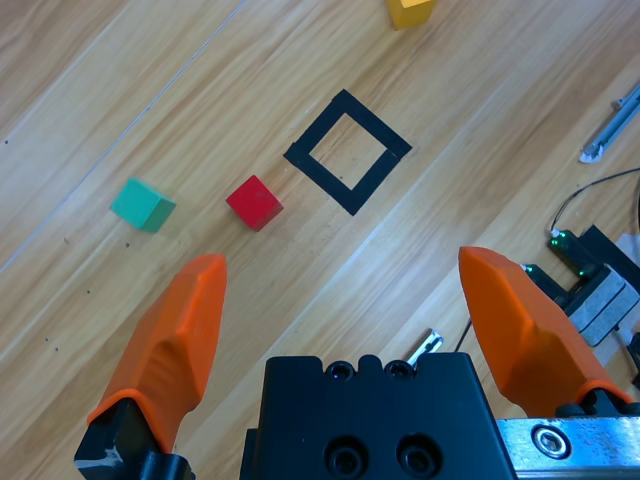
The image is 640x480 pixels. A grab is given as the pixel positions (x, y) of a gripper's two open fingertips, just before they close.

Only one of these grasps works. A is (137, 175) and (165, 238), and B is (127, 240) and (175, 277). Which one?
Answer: A

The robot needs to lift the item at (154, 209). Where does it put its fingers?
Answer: [[133, 230], [162, 183]]

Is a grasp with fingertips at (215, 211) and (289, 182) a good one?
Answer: Yes

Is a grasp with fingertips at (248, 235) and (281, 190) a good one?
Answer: Yes

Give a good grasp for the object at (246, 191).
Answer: [[236, 225], [279, 187]]

